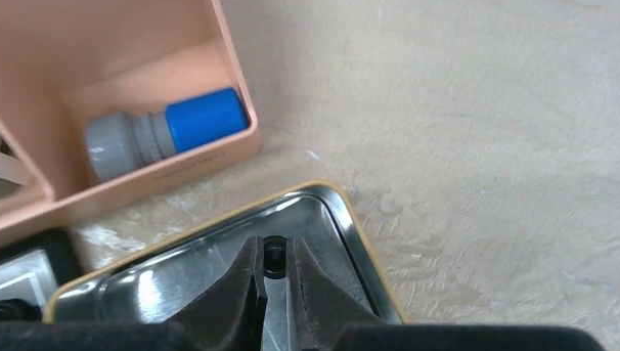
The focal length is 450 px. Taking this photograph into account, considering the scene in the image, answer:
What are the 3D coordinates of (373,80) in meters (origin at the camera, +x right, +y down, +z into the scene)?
(0.031, -0.046, 0.221)

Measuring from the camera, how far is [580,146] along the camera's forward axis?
0.734 feet

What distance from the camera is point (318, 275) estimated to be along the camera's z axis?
10.5 cm

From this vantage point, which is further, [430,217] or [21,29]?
[430,217]

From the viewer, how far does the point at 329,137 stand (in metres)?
0.214

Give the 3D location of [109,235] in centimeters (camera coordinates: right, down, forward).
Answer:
(-9.2, 2.8, 19.8)

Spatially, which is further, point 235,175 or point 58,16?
point 235,175

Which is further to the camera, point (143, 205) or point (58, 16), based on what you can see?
point (143, 205)

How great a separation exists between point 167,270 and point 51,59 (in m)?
0.100

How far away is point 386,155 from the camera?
21.5 centimetres

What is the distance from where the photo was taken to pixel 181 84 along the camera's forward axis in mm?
210

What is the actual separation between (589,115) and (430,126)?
3.13 inches

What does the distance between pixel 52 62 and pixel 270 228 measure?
0.374 feet

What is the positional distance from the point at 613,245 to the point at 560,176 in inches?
1.59

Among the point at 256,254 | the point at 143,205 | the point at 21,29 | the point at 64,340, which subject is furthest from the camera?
the point at 143,205

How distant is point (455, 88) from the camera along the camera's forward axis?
224mm

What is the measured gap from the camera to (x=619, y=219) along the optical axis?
219mm

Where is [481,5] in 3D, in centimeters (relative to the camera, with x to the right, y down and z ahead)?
(8.5, -8.5, 23.2)

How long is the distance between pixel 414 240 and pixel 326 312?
0.136 meters

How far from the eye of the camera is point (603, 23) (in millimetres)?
235

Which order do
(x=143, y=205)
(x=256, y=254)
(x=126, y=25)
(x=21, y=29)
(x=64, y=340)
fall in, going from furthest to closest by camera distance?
(x=143, y=205), (x=126, y=25), (x=21, y=29), (x=256, y=254), (x=64, y=340)

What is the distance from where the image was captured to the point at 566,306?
0.210 metres

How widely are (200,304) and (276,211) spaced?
11.5 centimetres
